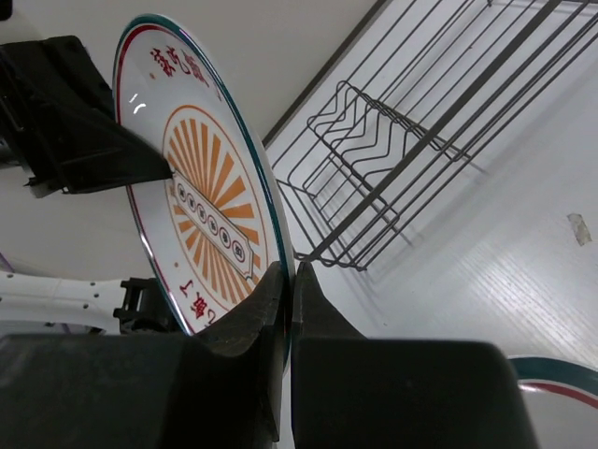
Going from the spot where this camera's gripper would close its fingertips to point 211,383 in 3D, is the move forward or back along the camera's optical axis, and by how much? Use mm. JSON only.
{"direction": "back", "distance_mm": 108}

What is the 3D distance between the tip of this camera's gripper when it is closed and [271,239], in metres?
0.024

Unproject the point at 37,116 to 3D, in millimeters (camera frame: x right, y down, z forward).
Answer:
(-177, -69, 238)

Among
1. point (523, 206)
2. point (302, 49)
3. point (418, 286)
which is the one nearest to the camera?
point (523, 206)

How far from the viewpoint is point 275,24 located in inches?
25.93

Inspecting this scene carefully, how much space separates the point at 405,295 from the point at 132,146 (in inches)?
11.69

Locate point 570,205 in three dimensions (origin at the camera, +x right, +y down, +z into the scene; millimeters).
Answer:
(230, -14, 317)

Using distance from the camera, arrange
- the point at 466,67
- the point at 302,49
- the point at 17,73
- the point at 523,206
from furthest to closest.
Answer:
the point at 302,49 → the point at 466,67 → the point at 523,206 → the point at 17,73

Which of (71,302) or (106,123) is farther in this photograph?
(71,302)

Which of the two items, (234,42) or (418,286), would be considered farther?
(234,42)

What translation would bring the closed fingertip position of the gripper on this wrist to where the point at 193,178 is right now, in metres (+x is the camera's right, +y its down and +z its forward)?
(-0.063, -0.046, 0.073)

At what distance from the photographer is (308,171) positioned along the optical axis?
2.044 ft

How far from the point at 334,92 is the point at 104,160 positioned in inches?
20.11

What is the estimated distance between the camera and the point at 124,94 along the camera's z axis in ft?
0.742

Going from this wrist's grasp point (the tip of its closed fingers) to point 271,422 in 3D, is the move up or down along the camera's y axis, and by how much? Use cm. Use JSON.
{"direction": "down", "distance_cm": 2.0}

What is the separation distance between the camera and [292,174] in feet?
2.143

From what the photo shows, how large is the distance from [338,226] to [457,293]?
132 millimetres

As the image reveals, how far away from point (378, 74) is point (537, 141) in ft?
1.033

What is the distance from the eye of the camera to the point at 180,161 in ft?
0.751

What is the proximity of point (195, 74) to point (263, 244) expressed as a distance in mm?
86

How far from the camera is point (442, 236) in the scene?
39.2 centimetres

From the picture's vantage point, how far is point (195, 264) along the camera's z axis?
0.836ft

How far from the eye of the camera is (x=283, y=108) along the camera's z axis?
750 millimetres

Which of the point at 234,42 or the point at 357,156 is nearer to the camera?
the point at 357,156

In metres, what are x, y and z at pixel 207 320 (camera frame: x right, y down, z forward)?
(-0.066, 0.066, 0.244)

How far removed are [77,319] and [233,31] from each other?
0.525 metres

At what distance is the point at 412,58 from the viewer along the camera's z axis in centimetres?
56.1
